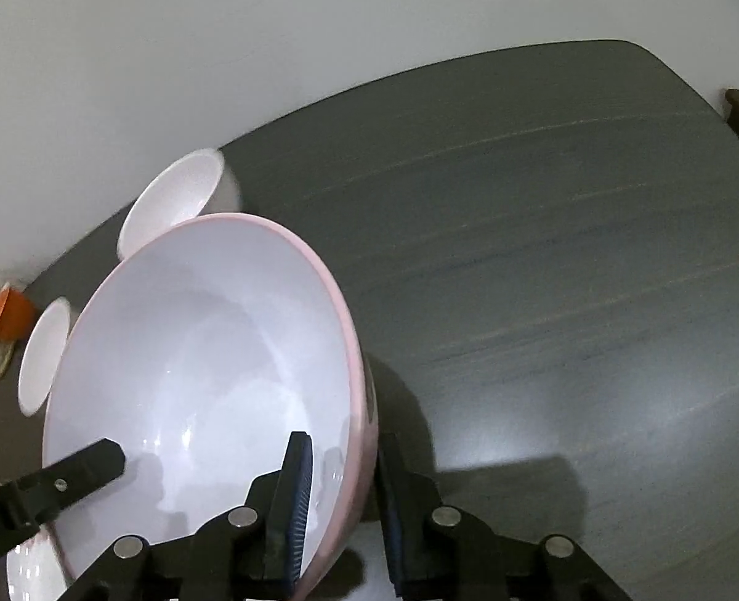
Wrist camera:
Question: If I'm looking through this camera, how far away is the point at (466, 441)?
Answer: 17.4 cm

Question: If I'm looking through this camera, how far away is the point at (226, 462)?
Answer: 14.5 cm

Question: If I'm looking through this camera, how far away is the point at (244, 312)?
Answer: 15.2 cm

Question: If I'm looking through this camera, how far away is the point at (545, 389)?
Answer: 17.3 cm

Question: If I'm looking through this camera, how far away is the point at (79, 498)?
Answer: 9.7 cm

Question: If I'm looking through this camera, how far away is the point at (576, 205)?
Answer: 21.8 cm

